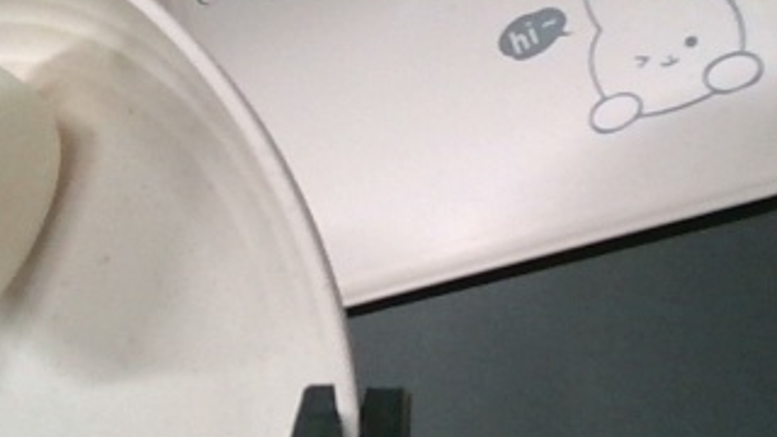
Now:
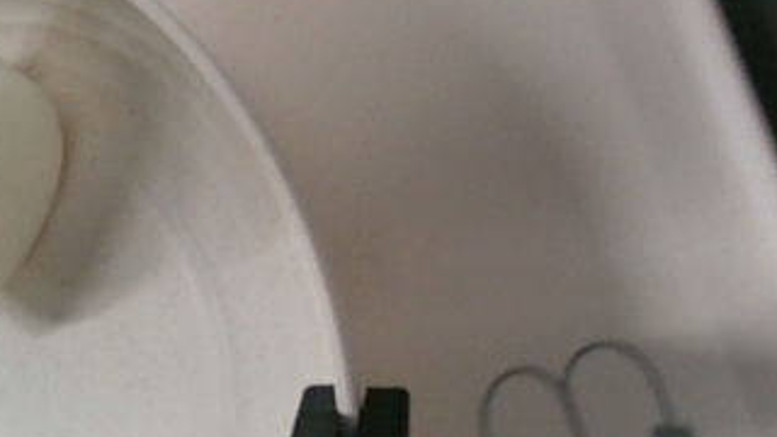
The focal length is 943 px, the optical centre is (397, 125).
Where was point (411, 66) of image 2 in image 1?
out of view
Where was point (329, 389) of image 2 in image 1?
on the gripper
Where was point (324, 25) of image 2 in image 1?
out of view
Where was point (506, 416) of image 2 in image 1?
out of view
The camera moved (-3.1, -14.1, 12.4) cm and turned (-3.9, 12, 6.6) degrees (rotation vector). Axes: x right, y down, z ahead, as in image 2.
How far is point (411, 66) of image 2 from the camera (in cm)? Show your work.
Same point in image 1: out of view, so can't triangulate
Estimated depth ≈ 21.5 cm
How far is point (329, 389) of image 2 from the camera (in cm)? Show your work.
Same point in image 1: it moves with the camera, so can't triangulate
Estimated depth ≈ 15.8 cm
